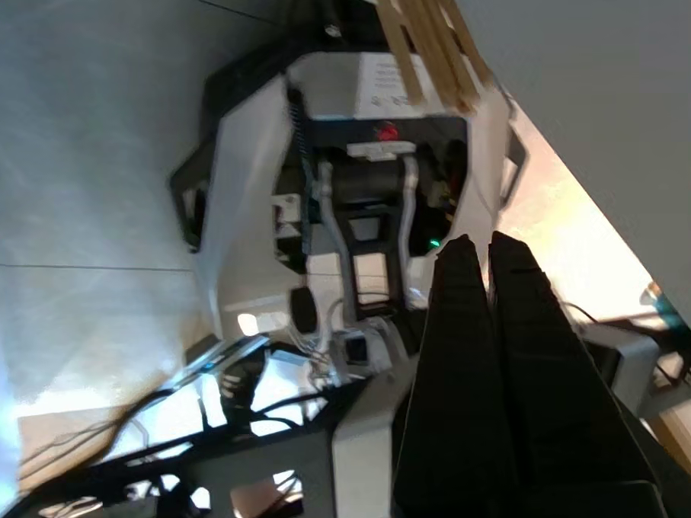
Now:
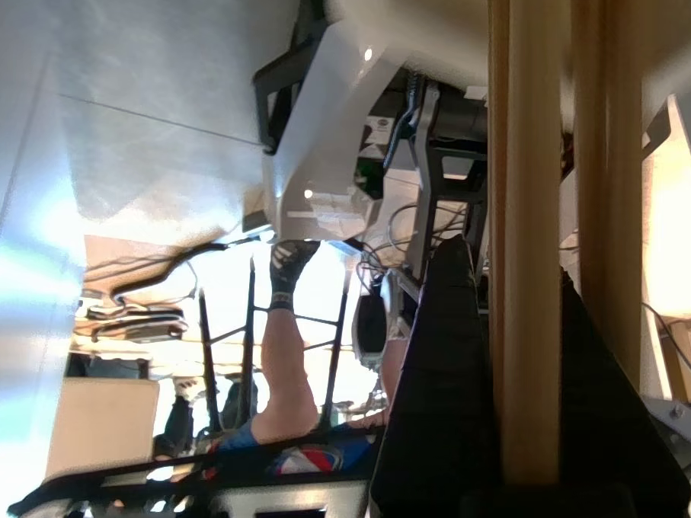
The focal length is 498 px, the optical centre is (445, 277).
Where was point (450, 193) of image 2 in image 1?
[365, 247]
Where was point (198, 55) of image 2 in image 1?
[116, 196]
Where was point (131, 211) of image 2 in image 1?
[66, 376]
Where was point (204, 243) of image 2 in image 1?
[148, 394]
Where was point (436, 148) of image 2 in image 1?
[342, 212]
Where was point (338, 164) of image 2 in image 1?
[260, 249]
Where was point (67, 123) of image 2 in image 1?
out of view
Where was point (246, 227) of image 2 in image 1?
[188, 362]
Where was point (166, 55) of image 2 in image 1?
[86, 203]
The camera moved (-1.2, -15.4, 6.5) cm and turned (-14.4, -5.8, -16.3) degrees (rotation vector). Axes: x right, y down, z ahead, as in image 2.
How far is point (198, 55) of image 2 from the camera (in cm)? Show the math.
In image 1: (116, 196)
Lens distortion: small
With the camera's turn undone = (116, 196) rotated by (14.4, 5.8, 16.3) degrees = (210, -19)
Shift in y = -19 − 55 = -74 px
Pixels from centre = -19 − 277 = -296 px
Depth = (focal length × move down − pixels from centre × move ahead) ÷ shift = (498 × (-15.4) − (-296) × 6.5) ÷ (-74) = (-7669.2 − (-1924)) ÷ (-74) = -5745.2 ÷ (-74) = 77.6 cm
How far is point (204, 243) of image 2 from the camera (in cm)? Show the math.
In image 1: (148, 394)
Lens distortion: small
With the camera's turn undone = (148, 394) rotated by (14.4, 5.8, 16.3) degrees = (212, 190)
Shift in y = 190 − 243 = -53 px
Pixels from centre = 190 − 277 = -87 px
Depth = (focal length × move down − pixels from centre × move ahead) ÷ shift = (498 × (-15.4) − (-87) × 6.5) ÷ (-53) = (-7669.2 − (-565.5)) ÷ (-53) = -7103.7 ÷ (-53) = 134.0 cm
